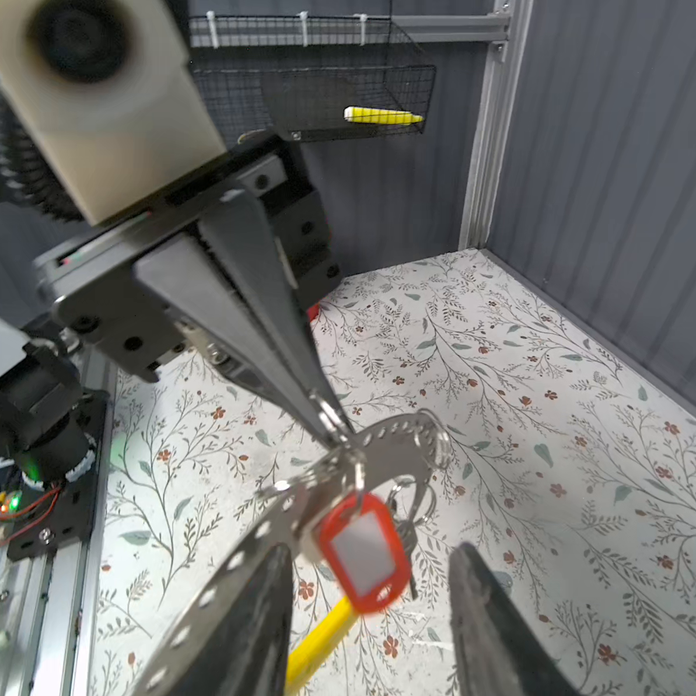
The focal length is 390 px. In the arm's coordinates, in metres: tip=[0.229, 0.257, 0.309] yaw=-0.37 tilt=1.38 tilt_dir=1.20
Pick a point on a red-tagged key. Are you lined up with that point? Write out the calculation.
Red-tagged key: at (364, 558)
Going straight down, the gripper lands at: (365, 606)
Gap right in the picture ≈ 0.000 m
Gap up in the picture ≈ 0.009 m
Picture right, in the arm's axes = (cos(yaw), sin(yaw)) = (cos(-0.37), sin(-0.37)) = (0.932, -0.362)
Picture up, in the arm's axes = (-sin(yaw), cos(yaw)) = (0.362, 0.932)
Move = gap right · picture right + gap up · picture up = 0.000 · (0.932, -0.362) + 0.009 · (0.362, 0.932) = (0.003, 0.008) m
Goal = tip + move = (0.229, 0.257) + (0.003, 0.008) = (0.232, 0.265) m
Distance to move = √(0.003² + 0.008²) = 0.009 m
Lined up (within 0.02 m)? 0.009 < 0.02, so yes
